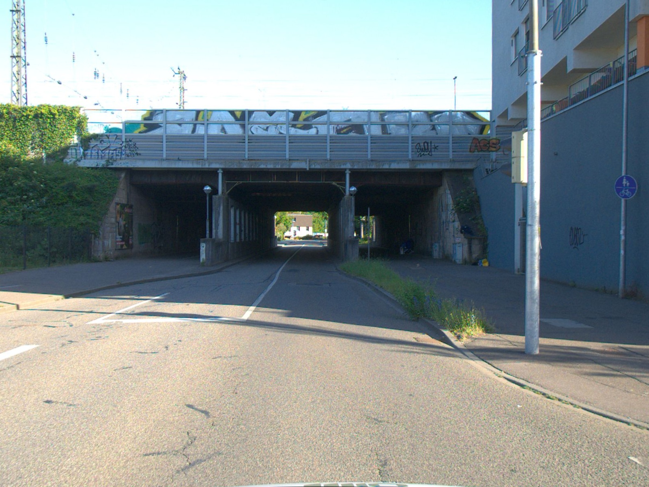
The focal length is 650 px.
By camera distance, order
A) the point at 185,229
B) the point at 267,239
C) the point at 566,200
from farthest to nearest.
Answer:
1. the point at 267,239
2. the point at 185,229
3. the point at 566,200

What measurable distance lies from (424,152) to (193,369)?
3381 centimetres

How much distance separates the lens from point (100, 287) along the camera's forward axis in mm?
22172

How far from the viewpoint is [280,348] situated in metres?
9.63

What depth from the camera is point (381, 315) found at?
14156 mm

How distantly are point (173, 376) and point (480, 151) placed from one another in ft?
116

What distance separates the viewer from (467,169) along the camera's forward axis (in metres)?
40.6

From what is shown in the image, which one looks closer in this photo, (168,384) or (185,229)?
(168,384)

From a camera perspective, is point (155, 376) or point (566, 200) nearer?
point (155, 376)

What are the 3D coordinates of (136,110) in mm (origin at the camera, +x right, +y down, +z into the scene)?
(-11524, -7778, 39971)

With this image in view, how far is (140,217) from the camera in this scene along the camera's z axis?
4402 cm

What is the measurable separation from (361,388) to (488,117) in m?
35.6

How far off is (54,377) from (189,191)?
42823 millimetres

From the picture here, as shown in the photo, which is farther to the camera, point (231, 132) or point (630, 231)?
point (231, 132)

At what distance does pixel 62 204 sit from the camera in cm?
3566

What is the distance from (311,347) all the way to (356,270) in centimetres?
1870

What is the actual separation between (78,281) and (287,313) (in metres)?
12.9

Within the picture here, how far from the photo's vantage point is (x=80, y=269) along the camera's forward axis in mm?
28791

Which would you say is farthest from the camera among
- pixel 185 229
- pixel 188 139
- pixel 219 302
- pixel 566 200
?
pixel 185 229

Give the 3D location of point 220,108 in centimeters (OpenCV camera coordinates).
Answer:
(-634, -782, 3992)

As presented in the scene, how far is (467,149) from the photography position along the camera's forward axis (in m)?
40.2

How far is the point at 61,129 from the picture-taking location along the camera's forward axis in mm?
39776

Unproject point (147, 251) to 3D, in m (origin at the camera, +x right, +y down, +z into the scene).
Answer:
(-12.40, 0.50, 45.84)
